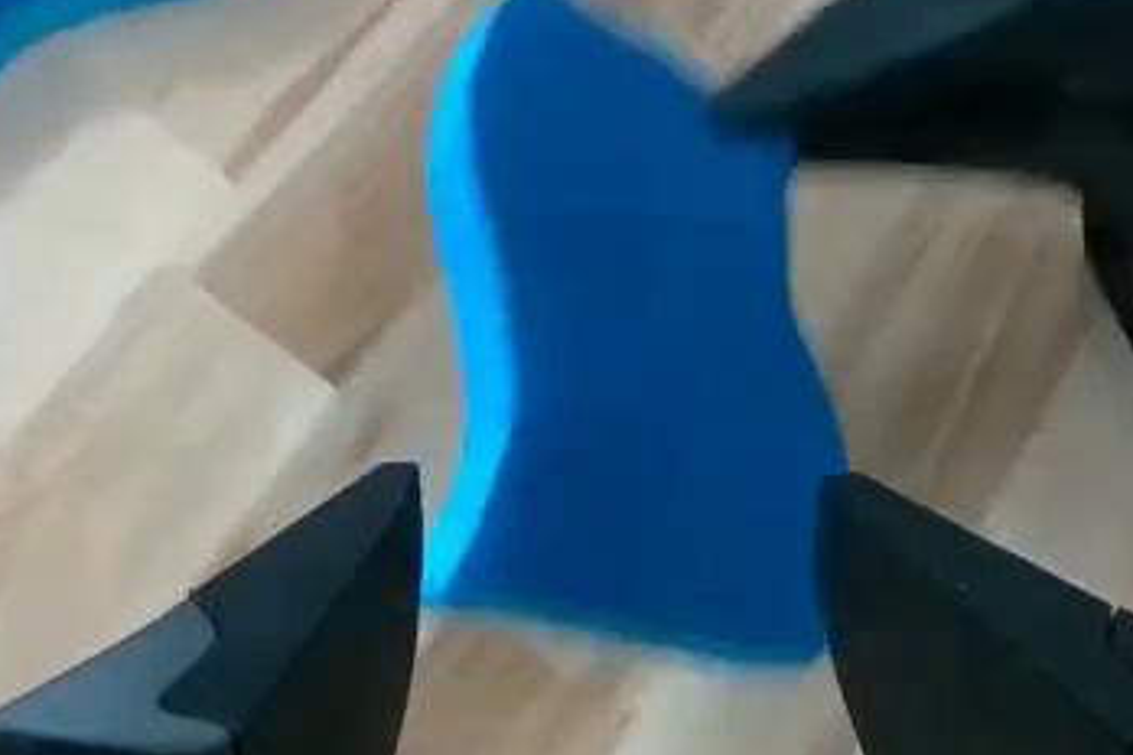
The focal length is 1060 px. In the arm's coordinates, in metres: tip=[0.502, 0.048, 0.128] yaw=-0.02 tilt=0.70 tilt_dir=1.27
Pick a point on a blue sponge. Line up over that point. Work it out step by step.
Blue sponge: at (590, 261)
Going straight down, the gripper lands at: (474, 606)
Gap right in the image ~ 0.009 m
Gap up in the image ~ 0.051 m
Image right, in the arm's axes = (cos(yaw), sin(yaw)) = (cos(-0.02), sin(-0.02)) = (1.000, -0.020)
Image up, in the arm's axes = (-sin(yaw), cos(yaw)) = (0.020, 1.000)
Move = gap right * image right + gap up * image up = 0.009 * (1.000, -0.020) + 0.051 * (0.020, 1.000) = (0.010, 0.051) m
Target = tip + move = (0.502, 0.048) + (0.010, 0.051) = (0.512, 0.099) m
Length of the move = sqrt(0.010**2 + 0.051**2) = 0.052 m
Lined up already (within 0.02 m)? 0.052 >= 0.02, so no
